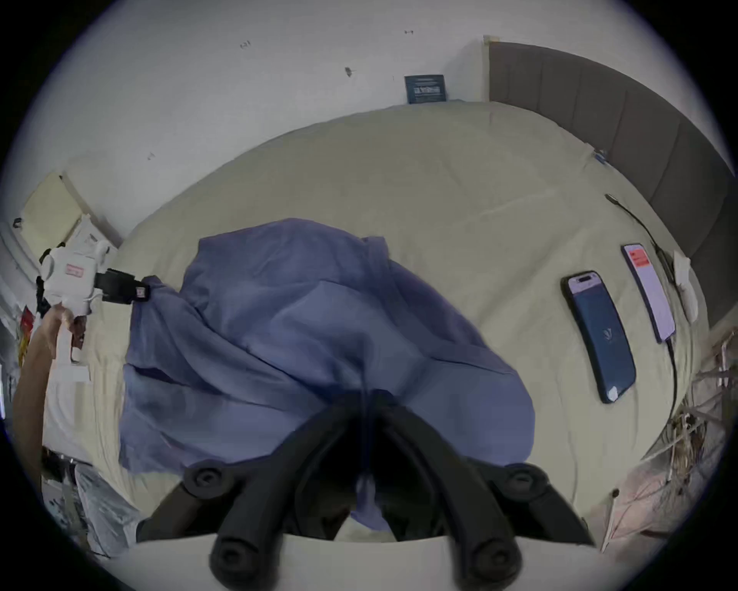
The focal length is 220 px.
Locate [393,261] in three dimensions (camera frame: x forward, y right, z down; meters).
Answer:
(0.220, 0.025, -0.035)

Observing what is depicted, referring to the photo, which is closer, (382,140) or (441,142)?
(441,142)

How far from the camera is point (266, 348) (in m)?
0.184

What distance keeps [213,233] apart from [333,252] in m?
0.300

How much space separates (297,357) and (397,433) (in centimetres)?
13.2

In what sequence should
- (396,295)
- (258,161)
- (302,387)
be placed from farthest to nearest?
(258,161)
(396,295)
(302,387)

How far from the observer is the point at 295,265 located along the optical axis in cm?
22.9

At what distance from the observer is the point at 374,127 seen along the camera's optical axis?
0.480 metres

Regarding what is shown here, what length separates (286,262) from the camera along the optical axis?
0.234 meters

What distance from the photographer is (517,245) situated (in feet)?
0.692

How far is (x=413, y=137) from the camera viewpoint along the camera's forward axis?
0.388 meters

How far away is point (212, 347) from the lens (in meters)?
0.192

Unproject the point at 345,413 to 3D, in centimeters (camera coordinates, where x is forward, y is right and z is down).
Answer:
(8.2, -1.0, 4.9)

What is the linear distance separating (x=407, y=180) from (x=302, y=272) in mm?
214

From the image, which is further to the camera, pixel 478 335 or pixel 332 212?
pixel 332 212

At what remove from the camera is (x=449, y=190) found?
27.2cm

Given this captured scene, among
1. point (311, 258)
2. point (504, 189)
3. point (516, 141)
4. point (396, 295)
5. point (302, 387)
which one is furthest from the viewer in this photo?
point (516, 141)

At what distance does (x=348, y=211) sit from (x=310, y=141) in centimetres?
43.2

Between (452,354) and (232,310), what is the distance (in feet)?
0.741

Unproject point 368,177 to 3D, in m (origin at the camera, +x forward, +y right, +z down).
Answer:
(0.322, -0.002, -0.192)

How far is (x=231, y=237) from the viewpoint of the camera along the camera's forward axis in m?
0.292

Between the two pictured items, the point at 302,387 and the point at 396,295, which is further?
the point at 396,295

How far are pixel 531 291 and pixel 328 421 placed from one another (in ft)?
0.719
